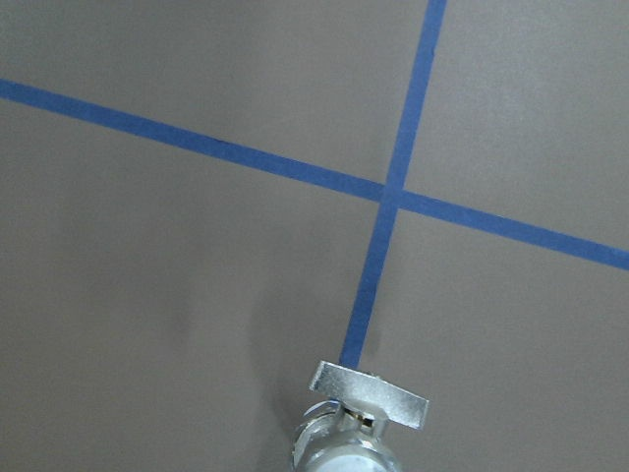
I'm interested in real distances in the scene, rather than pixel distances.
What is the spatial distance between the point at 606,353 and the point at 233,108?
0.779 ft

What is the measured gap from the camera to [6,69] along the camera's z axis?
0.799ft

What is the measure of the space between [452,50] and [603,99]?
0.290ft

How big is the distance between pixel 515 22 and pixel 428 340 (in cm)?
18.3

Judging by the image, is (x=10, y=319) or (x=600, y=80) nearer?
(x=10, y=319)

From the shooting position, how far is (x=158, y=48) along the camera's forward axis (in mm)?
247

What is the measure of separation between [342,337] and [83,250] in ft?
0.466

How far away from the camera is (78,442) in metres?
0.228

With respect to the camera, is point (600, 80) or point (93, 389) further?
point (600, 80)

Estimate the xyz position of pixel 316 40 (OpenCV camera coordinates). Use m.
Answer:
(0.001, -0.108, 0.250)

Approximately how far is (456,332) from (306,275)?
0.084 meters

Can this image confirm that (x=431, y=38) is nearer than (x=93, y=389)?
No

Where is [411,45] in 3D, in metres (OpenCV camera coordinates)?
(0.053, -0.106, 0.251)

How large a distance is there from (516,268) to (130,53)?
0.238m

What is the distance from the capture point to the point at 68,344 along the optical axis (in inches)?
9.15

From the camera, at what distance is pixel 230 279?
0.238 metres

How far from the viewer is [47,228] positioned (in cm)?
23.7

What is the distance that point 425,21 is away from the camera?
0.253 metres

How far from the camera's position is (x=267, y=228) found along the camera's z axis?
0.240 metres

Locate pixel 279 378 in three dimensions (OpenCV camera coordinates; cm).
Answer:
(-1.8, 7.2, 23.4)

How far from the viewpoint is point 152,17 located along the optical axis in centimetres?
24.9
